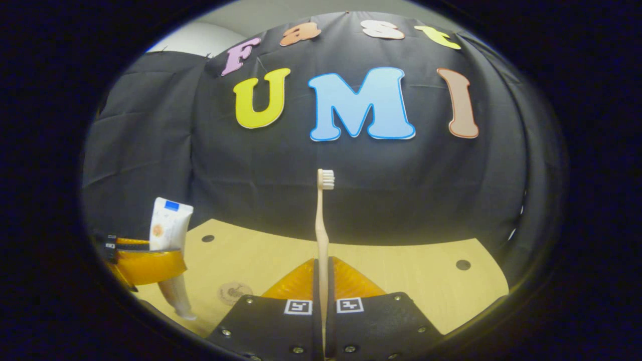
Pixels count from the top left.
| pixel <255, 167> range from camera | 65.1cm |
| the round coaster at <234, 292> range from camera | 25.2cm |
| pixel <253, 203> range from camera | 70.5cm |
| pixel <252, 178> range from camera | 67.0cm |
